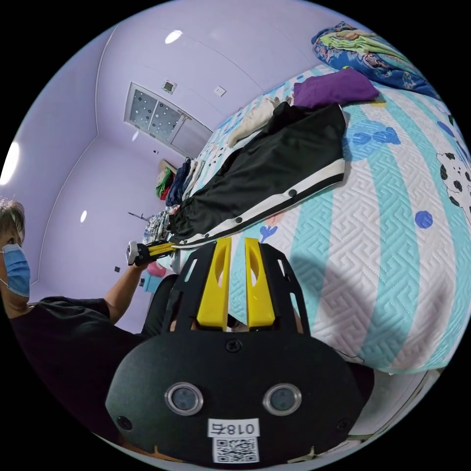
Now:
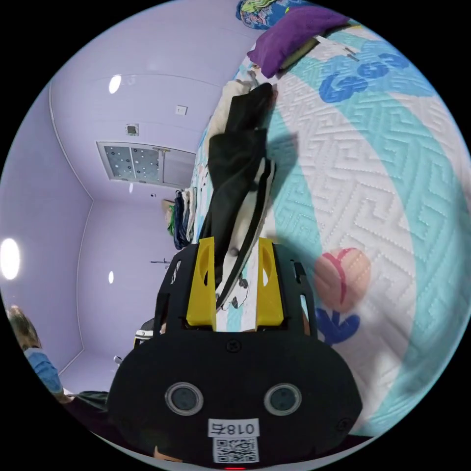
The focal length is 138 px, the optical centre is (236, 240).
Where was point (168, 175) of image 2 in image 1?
[178, 140]
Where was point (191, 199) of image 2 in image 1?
[196, 169]
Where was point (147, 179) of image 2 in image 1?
[157, 134]
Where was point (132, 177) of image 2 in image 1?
[145, 128]
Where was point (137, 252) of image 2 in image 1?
[118, 199]
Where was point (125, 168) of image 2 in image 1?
[143, 116]
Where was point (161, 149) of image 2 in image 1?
[184, 115]
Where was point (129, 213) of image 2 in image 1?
[126, 160]
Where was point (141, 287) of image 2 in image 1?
[111, 234]
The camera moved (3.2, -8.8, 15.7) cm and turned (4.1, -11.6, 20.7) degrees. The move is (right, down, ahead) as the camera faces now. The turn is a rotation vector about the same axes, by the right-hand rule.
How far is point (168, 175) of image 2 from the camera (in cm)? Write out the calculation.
Same point in image 1: (178, 140)
Lens distortion: too large to triangulate
Estimated depth ~ 164.8 cm
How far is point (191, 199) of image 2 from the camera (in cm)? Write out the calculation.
Same point in image 1: (196, 169)
Lens distortion: too large to triangulate
Estimated depth ~ 73.2 cm
